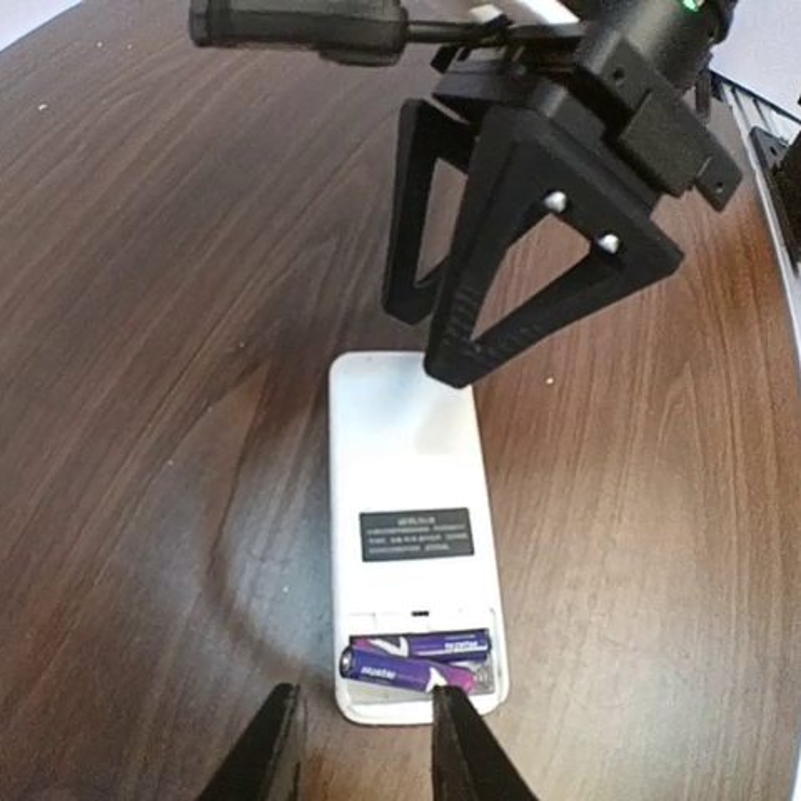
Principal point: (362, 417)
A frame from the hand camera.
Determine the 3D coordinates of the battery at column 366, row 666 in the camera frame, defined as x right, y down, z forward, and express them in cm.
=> (0.1, 7.3, 15.4)
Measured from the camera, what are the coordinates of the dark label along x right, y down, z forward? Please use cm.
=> (2.5, 3.8, 17.9)
